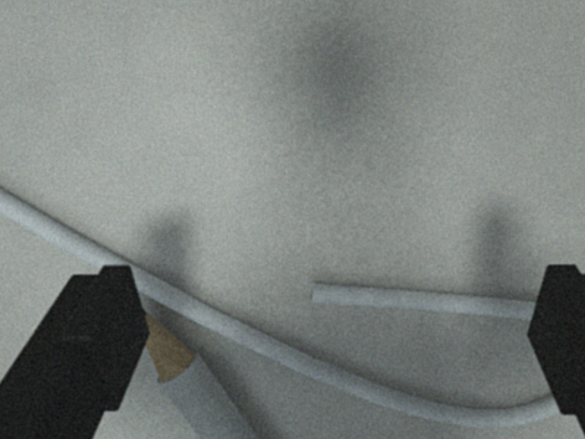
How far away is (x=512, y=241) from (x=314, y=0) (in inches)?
4.01

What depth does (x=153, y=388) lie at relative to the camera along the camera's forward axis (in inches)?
6.90

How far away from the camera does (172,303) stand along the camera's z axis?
16.2 centimetres

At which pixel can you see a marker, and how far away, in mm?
[219, 424], 164 mm

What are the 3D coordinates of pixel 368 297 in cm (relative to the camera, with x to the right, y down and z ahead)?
(2.5, 2.5, 16.5)

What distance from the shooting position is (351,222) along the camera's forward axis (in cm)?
16.5

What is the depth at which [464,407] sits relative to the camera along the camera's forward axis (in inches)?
7.21

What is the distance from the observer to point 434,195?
0.164 meters

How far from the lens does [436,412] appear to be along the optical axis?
0.176 metres

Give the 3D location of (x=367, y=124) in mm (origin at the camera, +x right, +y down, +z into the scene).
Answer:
(24, -30, 158)

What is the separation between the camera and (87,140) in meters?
0.156

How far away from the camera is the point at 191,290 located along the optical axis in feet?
0.551
